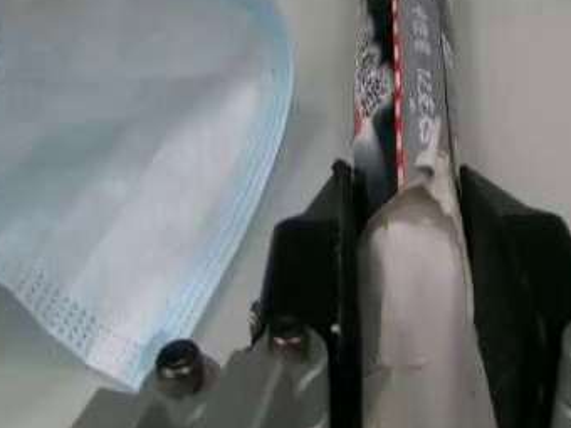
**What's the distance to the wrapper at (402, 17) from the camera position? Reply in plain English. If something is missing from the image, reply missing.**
About 15 cm.

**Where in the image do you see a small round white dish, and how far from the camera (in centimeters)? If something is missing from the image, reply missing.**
missing

